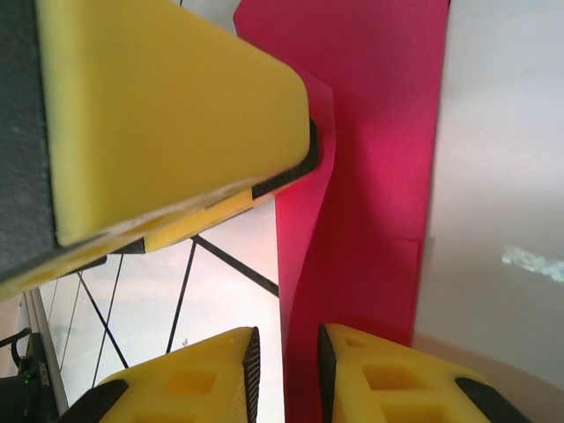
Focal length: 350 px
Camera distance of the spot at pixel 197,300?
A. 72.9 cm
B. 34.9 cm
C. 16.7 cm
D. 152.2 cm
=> C
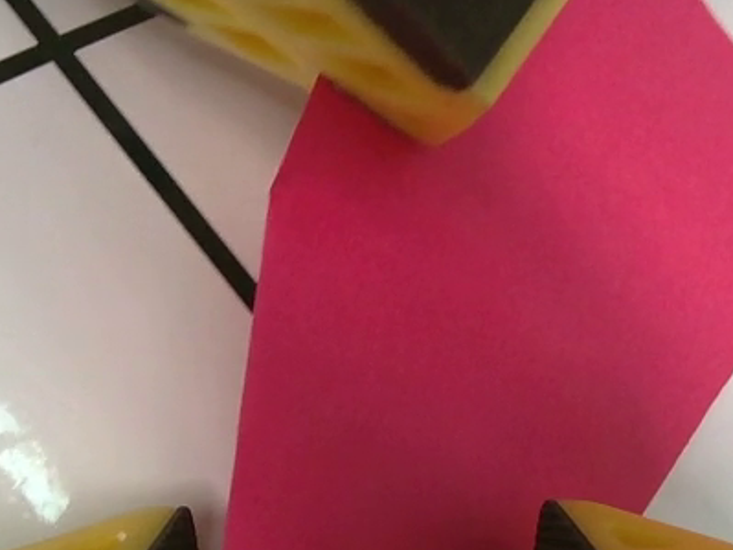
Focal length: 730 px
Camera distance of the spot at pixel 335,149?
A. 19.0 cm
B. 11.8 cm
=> B
